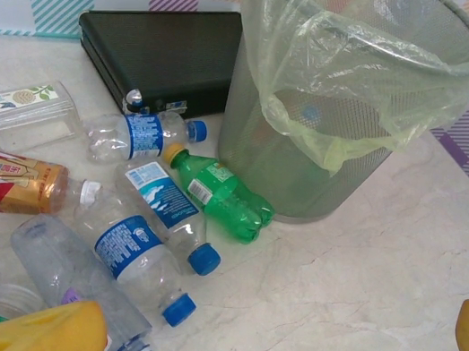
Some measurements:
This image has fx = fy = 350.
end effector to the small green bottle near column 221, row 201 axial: 30.3 centimeters.
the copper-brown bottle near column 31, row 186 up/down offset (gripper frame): Down by 7.9 centimeters.
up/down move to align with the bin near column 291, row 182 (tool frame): Down by 10.5 centimeters.
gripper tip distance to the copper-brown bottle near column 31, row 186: 35.3 centimeters.
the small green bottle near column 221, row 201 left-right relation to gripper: Left.
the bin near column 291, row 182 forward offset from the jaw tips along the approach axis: 31.0 centimeters.
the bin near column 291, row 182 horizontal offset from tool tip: Right by 1.7 centimeters.
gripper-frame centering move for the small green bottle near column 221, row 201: Left by 6.6 centimeters / down by 12.8 centimeters.
